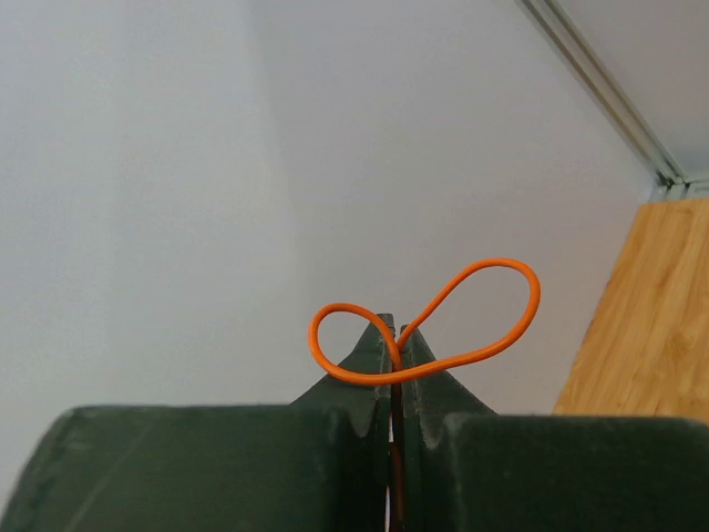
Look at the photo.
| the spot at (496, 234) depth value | 623 mm |
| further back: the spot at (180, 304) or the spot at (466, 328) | the spot at (466, 328) |
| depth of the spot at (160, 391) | 463 mm |
